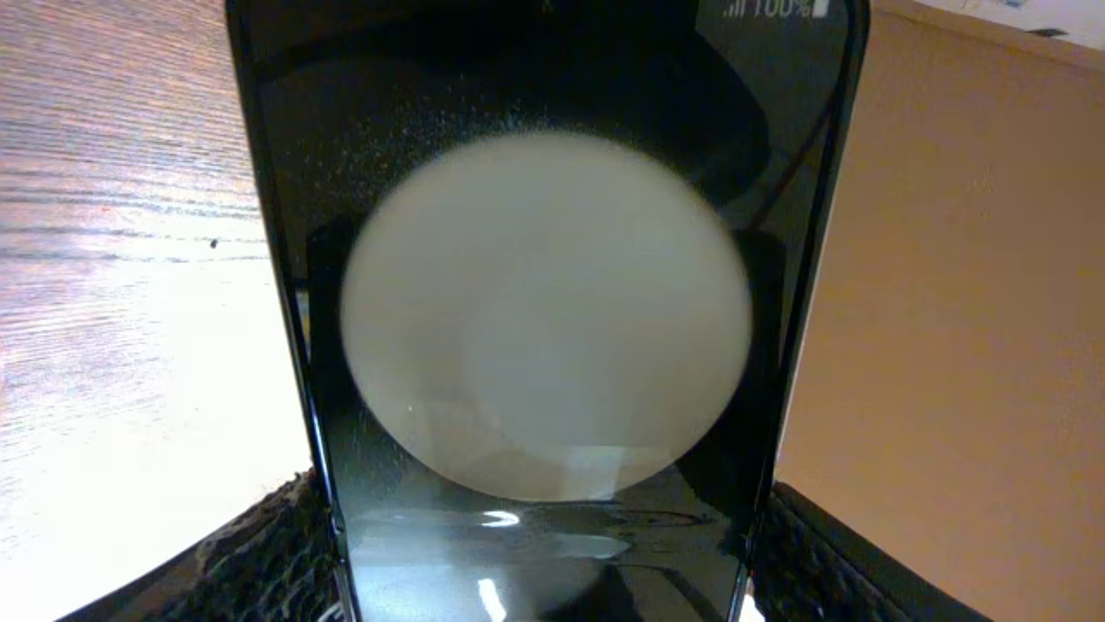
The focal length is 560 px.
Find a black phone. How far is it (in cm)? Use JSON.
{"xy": [544, 329], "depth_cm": 7.9}
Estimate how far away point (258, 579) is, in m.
0.069
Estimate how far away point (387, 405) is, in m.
0.084
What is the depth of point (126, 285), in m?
0.212
